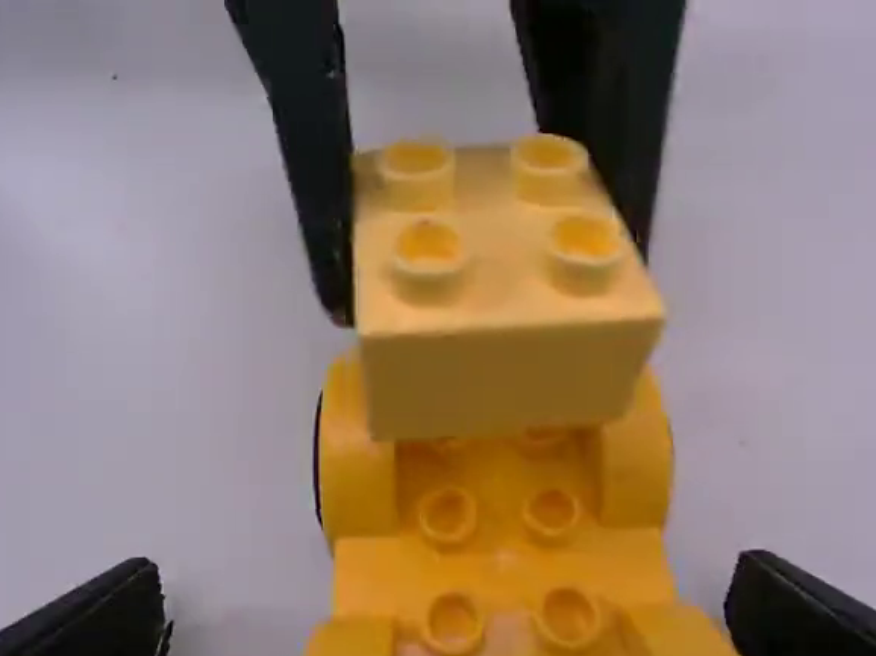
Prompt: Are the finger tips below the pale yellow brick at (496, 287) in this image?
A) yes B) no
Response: A) yes

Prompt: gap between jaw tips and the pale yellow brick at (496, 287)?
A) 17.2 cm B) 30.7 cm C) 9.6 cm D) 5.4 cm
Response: D) 5.4 cm

